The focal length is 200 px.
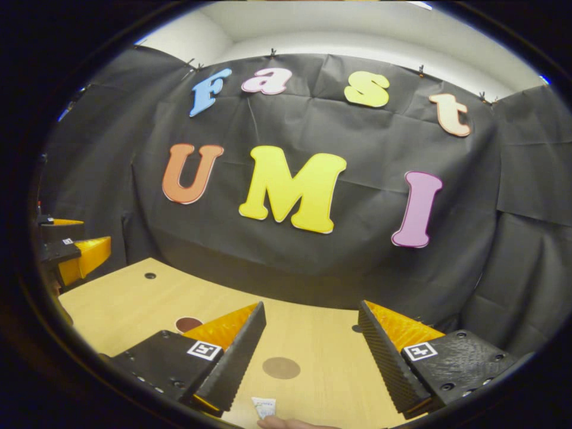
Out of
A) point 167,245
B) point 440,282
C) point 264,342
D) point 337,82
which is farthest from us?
point 167,245

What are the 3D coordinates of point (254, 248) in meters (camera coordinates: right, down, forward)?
(-0.120, 0.142, 0.690)

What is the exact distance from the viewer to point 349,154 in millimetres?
626

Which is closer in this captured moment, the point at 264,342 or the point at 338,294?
the point at 264,342

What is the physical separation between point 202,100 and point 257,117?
0.404 metres

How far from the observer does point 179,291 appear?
0.552m

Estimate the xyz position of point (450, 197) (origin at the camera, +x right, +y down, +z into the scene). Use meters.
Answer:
(0.620, -0.081, 0.524)

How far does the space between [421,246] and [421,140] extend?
1.568 ft

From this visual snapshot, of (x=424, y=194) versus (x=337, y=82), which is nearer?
(x=424, y=194)

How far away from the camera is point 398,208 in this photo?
0.566 m

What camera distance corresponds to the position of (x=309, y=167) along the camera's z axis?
65.1cm

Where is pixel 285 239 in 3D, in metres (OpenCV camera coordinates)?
(-0.004, 0.101, 0.670)

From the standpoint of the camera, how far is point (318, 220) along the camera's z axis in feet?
2.108

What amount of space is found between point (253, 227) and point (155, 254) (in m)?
0.591

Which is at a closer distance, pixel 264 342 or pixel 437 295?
pixel 264 342

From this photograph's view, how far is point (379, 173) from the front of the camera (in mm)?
598

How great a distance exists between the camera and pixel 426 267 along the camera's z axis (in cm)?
54.5

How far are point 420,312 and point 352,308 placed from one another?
0.306 metres

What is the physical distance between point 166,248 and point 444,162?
50.52 inches

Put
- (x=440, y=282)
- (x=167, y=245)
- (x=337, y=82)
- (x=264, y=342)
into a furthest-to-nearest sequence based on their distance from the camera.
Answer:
(x=167, y=245) → (x=337, y=82) → (x=440, y=282) → (x=264, y=342)

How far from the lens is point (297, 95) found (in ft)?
2.211

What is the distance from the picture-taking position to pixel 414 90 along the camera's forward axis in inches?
22.57

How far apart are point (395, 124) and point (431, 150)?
0.189 m
